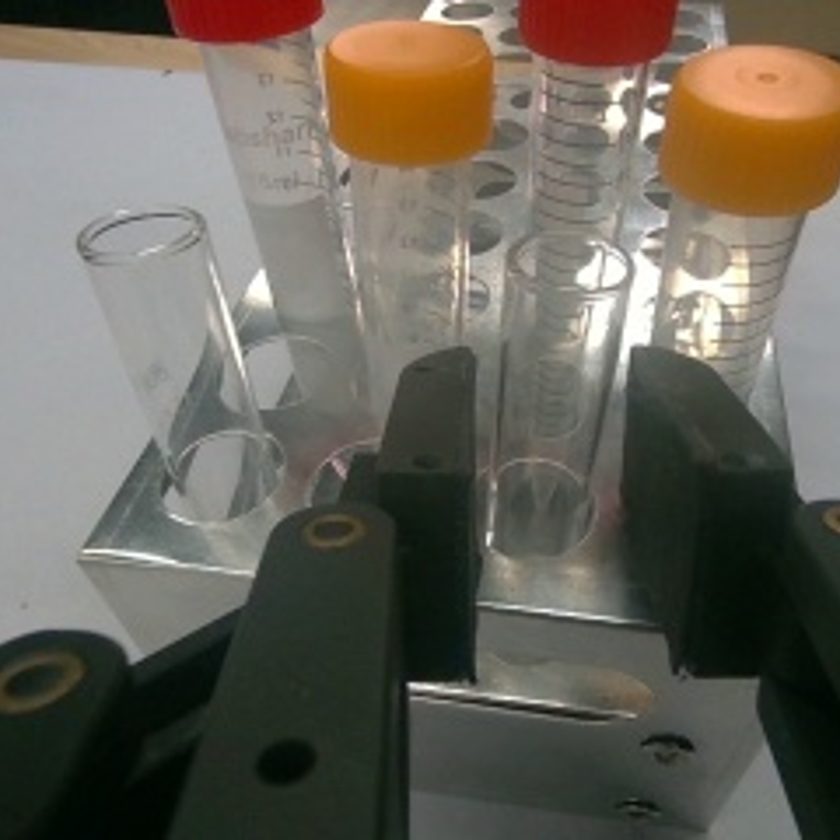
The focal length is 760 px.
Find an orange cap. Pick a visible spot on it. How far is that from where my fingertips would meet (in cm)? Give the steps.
Where the fingertips would meet: pixel (556, 464), depth ≈ 11.2 cm
Orange cap: pixel (407, 68), depth ≈ 8.8 cm
Ahead = object depth − fingertip depth = 8.8 − 11.2 = -2.4 cm
Right of the fingertips ≈ -1.9 cm
Down from the fingertips ≈ -4.7 cm
Straight-line distance = √(ahead² + right² + down²) = √((-2.4)² + (-1.9)² + (-4.7)²) = 5.6 cm
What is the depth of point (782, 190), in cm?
8.3
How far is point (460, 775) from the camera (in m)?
0.14
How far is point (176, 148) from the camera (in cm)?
34.7
